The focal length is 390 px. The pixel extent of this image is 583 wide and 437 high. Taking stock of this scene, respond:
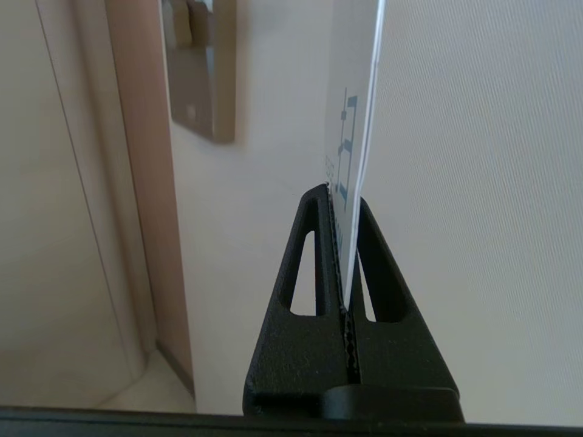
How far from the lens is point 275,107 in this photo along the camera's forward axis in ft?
1.019

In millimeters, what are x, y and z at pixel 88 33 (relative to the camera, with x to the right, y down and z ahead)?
(-263, -239, 508)

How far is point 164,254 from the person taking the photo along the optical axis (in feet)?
2.328

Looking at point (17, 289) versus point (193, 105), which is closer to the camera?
point (193, 105)

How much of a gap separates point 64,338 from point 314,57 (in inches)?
28.01

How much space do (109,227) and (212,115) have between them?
1.399 ft

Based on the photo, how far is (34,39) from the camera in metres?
0.468

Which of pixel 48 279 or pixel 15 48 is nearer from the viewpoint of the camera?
pixel 15 48

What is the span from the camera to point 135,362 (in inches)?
35.75

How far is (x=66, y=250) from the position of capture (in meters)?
0.637

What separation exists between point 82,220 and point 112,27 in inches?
11.67

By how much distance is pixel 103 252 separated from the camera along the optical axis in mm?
689

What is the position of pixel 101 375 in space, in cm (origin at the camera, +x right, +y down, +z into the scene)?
(-41.1, 34.0, 84.6)

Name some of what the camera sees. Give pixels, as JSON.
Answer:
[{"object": "sign", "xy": [356, 110]}]

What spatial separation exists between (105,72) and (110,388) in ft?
2.297

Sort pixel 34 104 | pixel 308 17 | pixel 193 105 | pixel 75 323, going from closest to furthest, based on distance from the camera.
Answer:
pixel 308 17, pixel 193 105, pixel 34 104, pixel 75 323

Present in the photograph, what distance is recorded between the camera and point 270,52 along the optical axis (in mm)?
293

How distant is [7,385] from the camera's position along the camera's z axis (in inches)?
27.04
